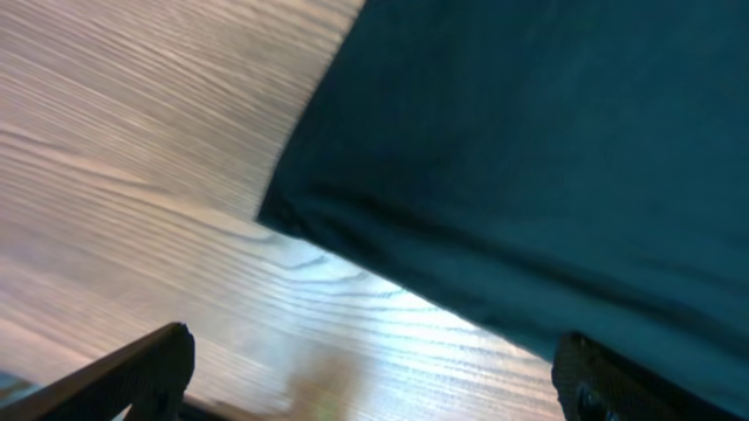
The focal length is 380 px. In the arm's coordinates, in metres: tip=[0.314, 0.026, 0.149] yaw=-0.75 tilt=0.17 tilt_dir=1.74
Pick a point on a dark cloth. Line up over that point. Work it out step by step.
Dark cloth: pixel (513, 164)
Where the gripper would land: (408, 179)
Offset right in the image ≈ 0.062 m
Offset up in the image ≈ 0.013 m
Image right, in the arm's axes = (cos(yaw), sin(yaw)) = (cos(-0.75), sin(-0.75)) = (0.732, -0.682)
Image up, in the arm's axes = (-sin(yaw), cos(yaw)) = (0.682, 0.732)
Move = offset right × image right + offset up × image up = 0.062 × (0.732, -0.682) + 0.013 × (0.682, 0.732) = (0.054, -0.033) m
New position = tip + move = (0.314, 0.026) + (0.054, -0.033) = (0.368, -0.007) m
Length of the move = √(0.054² + (-0.033)²) = 0.063 m
Lined up to begin with (within 0.02 m)? 0.063 ≥ 0.02, so no
